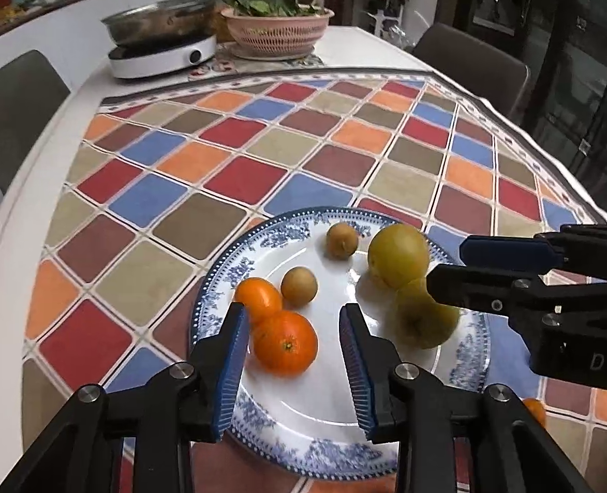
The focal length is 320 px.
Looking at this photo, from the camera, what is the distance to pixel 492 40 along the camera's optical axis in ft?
4.983

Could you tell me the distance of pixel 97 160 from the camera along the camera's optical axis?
1.131 feet

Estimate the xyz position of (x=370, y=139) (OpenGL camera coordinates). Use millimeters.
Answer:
(88, 138, -392)

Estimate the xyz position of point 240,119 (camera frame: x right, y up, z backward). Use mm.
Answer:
(-87, 176, -412)

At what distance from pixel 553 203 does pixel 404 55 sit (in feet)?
1.940

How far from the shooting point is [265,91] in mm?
479

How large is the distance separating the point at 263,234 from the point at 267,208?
0.152 ft

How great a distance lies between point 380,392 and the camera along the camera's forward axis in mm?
77

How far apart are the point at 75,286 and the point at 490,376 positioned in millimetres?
349

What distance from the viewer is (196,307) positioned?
0.698ft

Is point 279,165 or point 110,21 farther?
point 110,21

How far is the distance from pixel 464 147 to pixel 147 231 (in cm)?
42.6

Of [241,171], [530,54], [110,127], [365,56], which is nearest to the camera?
[241,171]

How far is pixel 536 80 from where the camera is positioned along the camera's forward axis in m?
1.020

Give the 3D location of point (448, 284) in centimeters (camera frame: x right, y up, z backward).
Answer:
(6.6, -1.8, -13.4)

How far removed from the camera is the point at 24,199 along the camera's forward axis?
0.960 ft

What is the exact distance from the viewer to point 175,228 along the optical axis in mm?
277

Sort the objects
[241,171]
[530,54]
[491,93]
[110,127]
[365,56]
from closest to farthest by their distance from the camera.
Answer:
[241,171], [110,127], [491,93], [365,56], [530,54]

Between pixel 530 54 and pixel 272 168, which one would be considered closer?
pixel 272 168

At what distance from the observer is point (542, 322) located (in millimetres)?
75

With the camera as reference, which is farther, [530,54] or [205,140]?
[530,54]

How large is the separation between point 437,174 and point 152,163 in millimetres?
343

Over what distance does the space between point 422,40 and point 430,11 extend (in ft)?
3.727
